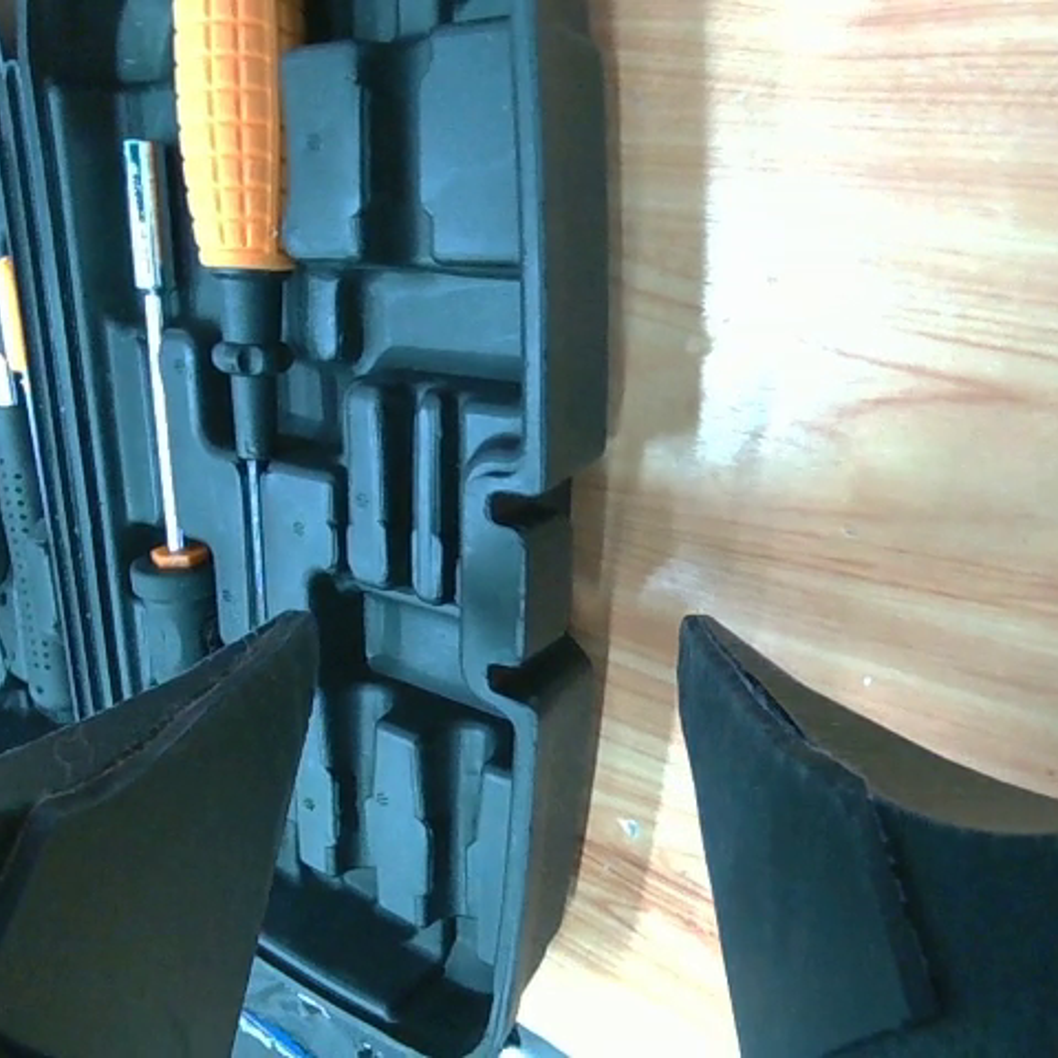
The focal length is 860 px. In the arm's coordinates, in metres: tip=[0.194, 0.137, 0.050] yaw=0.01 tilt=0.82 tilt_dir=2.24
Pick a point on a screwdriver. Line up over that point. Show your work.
Screwdriver: at (232, 42)
Where the gripper would land: (527, 618)
Gap right in the image ≈ -0.058 m
Gap up in the image ≈ 0.103 m
Image right, in the arm's axes = (cos(yaw), sin(yaw)) = (cos(0.01), sin(0.01)) = (1.000, 0.010)
Image up, in the arm's axes = (-sin(yaw), cos(yaw)) = (-0.010, 1.000)
Move = gap right × image right + gap up × image up = -0.058 × (1.000, 0.010) + 0.103 × (-0.010, 1.000) = (-0.059, 0.102) m
Target = tip + move = (0.194, 0.137) + (-0.059, 0.102) = (0.135, 0.239) m
Length of the move = √((-0.059)² + 0.102²) = 0.118 m
Already lined up (within 0.02 m)? 0.118 ≥ 0.02, so no
